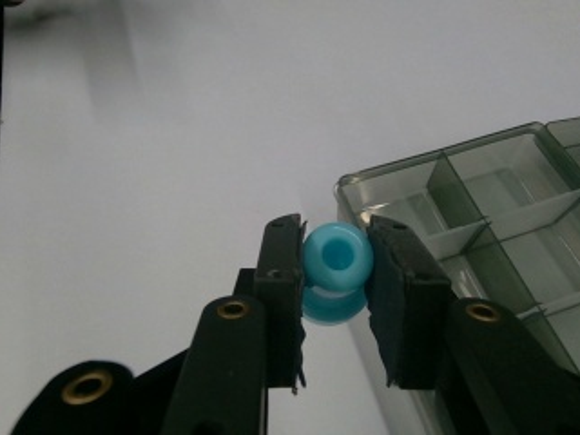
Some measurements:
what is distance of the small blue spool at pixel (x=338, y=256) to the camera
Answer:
96mm
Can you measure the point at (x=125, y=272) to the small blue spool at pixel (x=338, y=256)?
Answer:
188mm
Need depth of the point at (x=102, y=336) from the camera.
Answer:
226mm
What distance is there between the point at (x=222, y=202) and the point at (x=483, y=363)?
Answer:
223mm
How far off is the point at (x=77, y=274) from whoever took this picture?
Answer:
246mm
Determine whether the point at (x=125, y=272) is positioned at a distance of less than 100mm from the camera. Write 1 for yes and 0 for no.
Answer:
0
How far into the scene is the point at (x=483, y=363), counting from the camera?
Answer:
56mm
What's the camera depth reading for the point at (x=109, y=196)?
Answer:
273mm
